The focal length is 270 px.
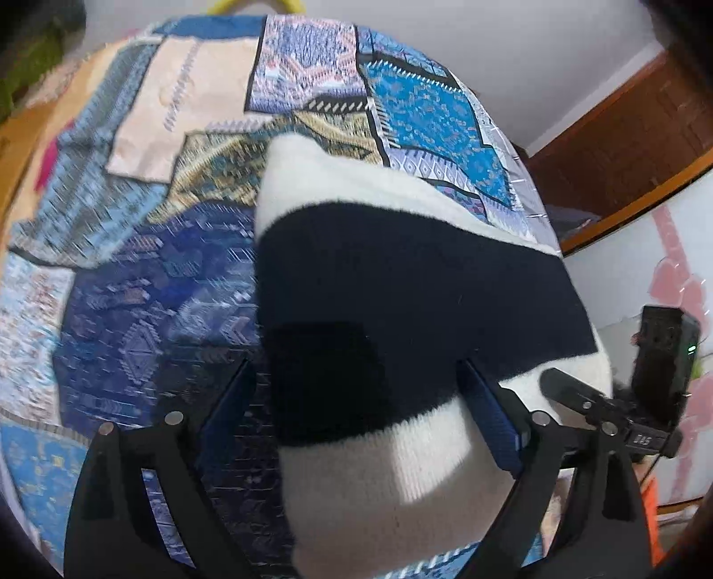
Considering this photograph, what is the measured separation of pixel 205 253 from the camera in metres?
0.149

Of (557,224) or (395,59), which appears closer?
(395,59)

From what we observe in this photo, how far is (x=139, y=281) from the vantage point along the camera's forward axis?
0.135m

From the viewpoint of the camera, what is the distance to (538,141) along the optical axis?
1.668 metres

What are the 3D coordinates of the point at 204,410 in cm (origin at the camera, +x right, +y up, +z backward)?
(-4.8, -3.9, -7.0)

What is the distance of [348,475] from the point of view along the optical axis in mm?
81

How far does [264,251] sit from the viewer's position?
0.382 feet

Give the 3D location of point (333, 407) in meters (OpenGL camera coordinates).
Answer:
(-0.009, -0.043, -0.090)

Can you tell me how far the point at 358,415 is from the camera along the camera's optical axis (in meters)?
0.090

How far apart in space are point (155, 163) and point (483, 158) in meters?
0.484

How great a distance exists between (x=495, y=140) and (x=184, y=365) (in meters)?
0.644

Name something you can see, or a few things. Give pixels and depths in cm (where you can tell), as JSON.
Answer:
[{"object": "black-and-white knitted garment", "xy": [401, 289]}, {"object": "patchwork bedspread", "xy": [134, 276], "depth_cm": 13.6}]

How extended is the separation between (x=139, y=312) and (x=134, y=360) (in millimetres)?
30

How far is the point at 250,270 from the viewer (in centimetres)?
15.2

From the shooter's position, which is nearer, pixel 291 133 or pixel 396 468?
pixel 396 468

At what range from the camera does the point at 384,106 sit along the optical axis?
30.0 centimetres

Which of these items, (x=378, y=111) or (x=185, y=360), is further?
(x=378, y=111)

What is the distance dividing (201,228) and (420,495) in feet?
0.614
